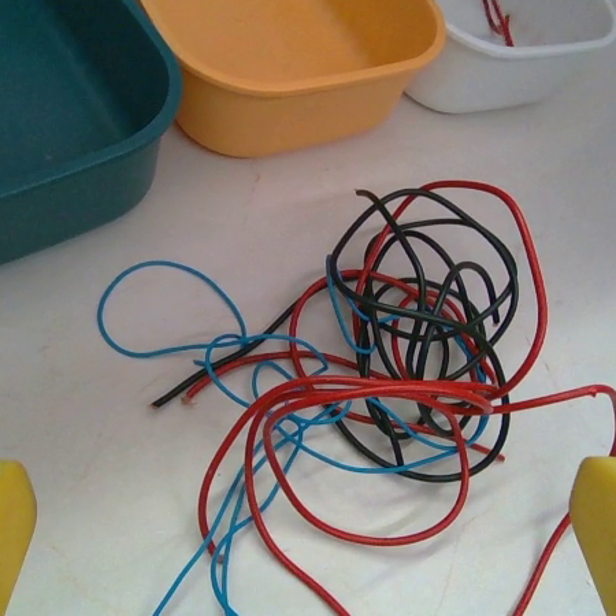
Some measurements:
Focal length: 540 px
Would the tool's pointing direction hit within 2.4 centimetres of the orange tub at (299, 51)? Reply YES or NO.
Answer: NO
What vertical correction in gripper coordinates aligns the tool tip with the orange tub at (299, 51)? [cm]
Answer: 5.9 up
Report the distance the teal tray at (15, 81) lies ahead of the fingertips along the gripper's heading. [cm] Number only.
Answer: 23.8
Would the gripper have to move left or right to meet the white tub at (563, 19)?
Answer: right
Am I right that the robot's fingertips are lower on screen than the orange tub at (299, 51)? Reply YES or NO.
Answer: YES
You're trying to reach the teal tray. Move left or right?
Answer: left
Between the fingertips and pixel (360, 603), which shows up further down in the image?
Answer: pixel (360, 603)
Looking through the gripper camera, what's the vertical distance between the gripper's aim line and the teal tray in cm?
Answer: 4.7 up
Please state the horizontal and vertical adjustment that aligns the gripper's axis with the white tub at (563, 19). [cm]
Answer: 19.9 right and 7.9 up
